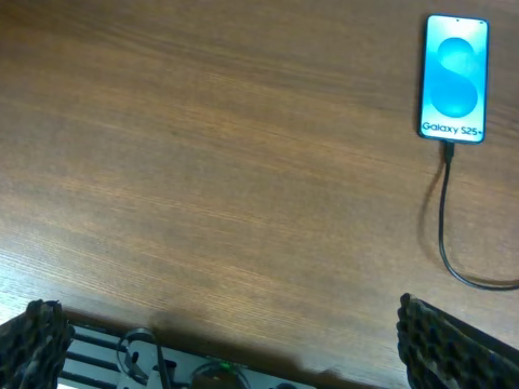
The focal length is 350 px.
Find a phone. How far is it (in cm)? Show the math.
Position in the image: (455, 61)
Edges: (422, 76), (486, 81)
Size in the image = √((486 − 422)² + (81 − 76)²) = 64 px
True size ≈ 7.6 cm
Depth = focal length × true size / size in the image = 350 × 7.6 / 64 = 41.6 cm
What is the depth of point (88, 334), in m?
0.373
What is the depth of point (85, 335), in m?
0.372
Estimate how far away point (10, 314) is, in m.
0.386
